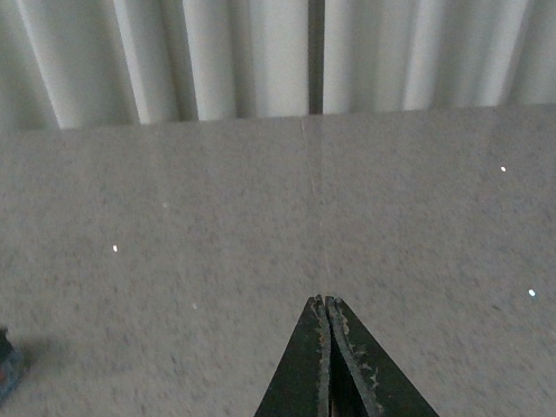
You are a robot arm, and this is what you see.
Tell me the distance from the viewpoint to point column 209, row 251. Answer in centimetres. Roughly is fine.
~41 centimetres
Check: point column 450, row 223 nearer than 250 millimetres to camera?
No
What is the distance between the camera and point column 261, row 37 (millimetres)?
~589 millimetres
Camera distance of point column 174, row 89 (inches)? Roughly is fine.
~25 inches
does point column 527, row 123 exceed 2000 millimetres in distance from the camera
No
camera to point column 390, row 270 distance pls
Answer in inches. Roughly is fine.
~15 inches
